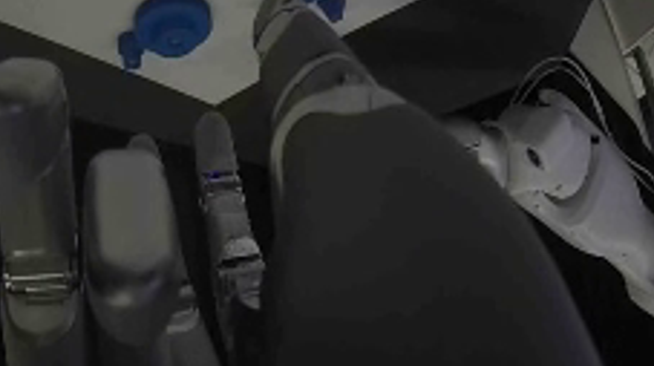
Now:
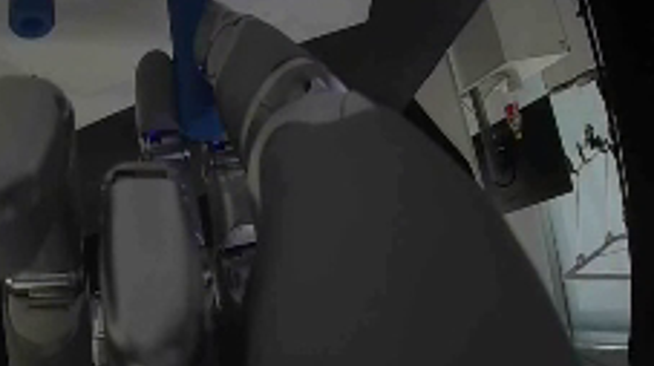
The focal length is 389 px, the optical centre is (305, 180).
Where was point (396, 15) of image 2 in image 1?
out of view
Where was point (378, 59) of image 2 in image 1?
out of view
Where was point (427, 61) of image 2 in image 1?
out of view
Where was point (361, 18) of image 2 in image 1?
out of view
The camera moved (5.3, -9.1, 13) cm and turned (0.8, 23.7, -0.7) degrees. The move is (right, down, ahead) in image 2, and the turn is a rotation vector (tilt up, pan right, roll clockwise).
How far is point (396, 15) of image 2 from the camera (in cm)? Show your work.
Same point in image 1: out of view, so can't triangulate
Depth by eye ~ 23.9 cm
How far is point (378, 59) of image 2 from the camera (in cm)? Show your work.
Same point in image 1: out of view, so can't triangulate
Depth by eye ~ 30.5 cm
